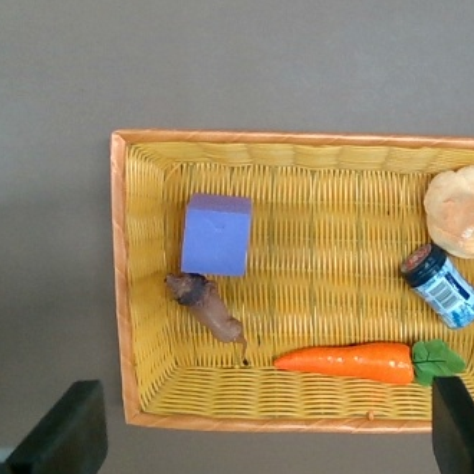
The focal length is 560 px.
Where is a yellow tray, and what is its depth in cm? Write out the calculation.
Pixel: (338, 198)
Edges: (321, 429), (324, 135)
Apparent size = √((324 − 321)² + (429 − 135)²) = 294 px
Physical size ≈ 28.4 cm
Distance = focal length × physical size / apparent size = 560 × 28.4 / 294 = 54.1 cm
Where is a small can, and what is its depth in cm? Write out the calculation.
Pixel: (427, 270)
Edges: (414, 253), (472, 320)
Apparent size = √((472 − 414)² + (320 − 253)²) = 89 px
Physical size ≈ 8.6 cm
Distance = focal length × physical size / apparent size = 560 × 8.6 / 89 = 54.1 cm
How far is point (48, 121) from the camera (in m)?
0.565
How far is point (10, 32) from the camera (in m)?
0.556
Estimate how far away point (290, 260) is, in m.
0.580
